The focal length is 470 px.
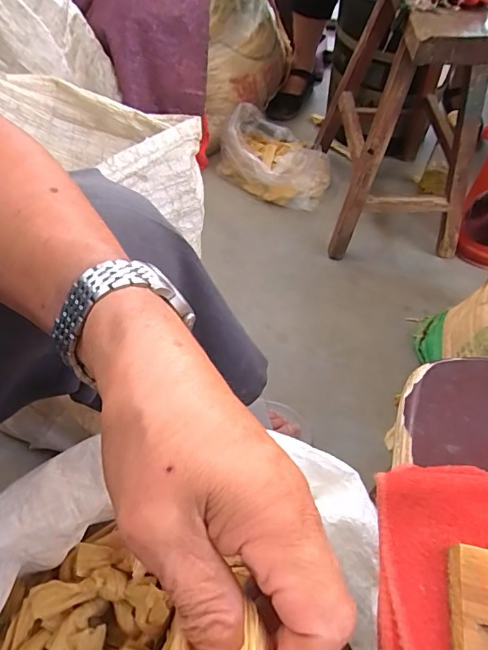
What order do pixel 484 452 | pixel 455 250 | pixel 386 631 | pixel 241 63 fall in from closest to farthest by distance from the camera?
pixel 386 631 → pixel 484 452 → pixel 455 250 → pixel 241 63

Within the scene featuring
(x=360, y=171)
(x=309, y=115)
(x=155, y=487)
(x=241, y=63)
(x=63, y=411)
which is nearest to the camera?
(x=155, y=487)

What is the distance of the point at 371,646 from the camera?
0.272 m

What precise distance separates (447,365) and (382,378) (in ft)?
1.675

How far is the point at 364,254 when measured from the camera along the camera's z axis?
101.4 cm

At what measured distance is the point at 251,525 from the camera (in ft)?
0.496

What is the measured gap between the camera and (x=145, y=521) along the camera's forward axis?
6.11 inches

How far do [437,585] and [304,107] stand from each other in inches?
50.11

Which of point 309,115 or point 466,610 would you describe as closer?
point 466,610

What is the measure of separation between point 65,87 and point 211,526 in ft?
1.853

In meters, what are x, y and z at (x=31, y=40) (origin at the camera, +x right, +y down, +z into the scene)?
(-0.368, -0.493, 0.820)

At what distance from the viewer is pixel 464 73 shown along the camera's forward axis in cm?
112.3

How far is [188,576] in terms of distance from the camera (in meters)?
0.156

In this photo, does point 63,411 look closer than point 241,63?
Yes

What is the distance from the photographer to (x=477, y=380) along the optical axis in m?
0.304

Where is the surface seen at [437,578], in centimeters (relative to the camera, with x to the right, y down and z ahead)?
(9.7, 12.7, 23.2)

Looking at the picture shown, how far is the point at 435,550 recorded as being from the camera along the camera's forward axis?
23.9 cm

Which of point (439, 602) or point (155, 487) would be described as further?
point (439, 602)

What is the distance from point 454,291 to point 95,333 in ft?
2.844

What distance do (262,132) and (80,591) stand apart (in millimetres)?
1060

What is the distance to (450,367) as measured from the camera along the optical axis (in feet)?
1.019

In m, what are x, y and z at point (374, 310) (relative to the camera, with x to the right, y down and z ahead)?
(0.255, -0.028, 0.908)

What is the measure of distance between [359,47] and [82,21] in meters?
0.580
